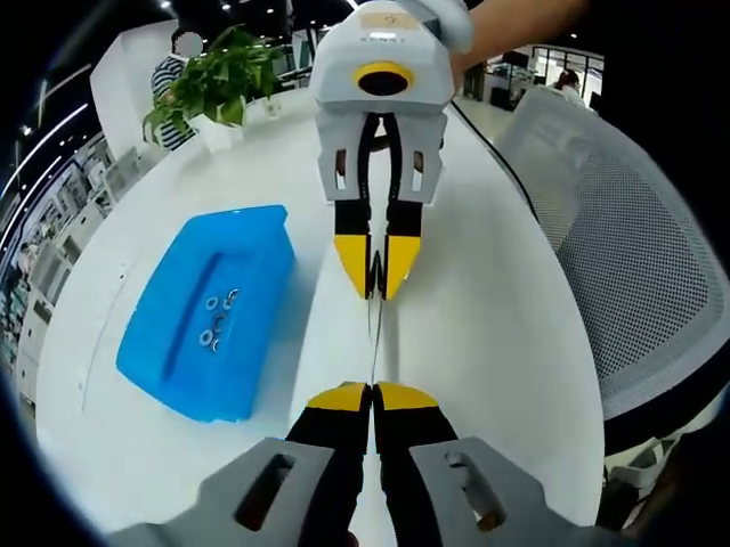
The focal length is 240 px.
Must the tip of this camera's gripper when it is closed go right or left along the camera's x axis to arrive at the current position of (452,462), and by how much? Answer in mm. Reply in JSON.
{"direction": "right", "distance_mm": 19}

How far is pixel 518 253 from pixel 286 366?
0.225 metres

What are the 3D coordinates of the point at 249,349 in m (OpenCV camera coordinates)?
(-0.079, 0.049, 0.137)

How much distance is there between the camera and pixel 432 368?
0.147 metres

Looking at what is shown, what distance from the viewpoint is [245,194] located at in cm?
30.9

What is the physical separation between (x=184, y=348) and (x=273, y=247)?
0.126 m

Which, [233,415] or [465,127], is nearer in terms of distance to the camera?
[233,415]

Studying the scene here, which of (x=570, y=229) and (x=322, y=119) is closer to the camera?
(x=322, y=119)

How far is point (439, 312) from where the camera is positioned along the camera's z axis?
172 mm

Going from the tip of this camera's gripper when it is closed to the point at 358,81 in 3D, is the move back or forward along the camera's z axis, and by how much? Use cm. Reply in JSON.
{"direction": "back", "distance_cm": 3.3}

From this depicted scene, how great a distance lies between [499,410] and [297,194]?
0.311 meters

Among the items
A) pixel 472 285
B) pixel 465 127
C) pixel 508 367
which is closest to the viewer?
pixel 508 367

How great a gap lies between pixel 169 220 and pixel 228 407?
0.375m

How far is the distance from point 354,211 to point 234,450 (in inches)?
7.24

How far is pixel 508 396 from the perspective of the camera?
0.415ft

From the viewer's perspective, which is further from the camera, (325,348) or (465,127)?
(465,127)

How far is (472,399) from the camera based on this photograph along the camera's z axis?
0.425 feet

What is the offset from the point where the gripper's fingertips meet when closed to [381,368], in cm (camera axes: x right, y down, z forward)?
(0.4, 0.3, 3.4)

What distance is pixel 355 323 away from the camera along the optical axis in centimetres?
17.2

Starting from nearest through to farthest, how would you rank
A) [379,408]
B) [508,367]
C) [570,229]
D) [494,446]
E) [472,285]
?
[379,408] → [494,446] → [508,367] → [472,285] → [570,229]

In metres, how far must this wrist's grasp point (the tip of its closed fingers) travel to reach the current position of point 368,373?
0.034

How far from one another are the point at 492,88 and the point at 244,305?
532.0cm

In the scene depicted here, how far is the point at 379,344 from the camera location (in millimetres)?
161

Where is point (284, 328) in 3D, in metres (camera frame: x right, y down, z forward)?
(-0.065, 0.042, 0.173)

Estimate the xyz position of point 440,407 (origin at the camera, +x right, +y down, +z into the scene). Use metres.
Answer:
(0.044, 0.083, 0.130)

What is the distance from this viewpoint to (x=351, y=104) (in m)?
0.112

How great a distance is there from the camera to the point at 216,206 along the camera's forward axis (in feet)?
0.985
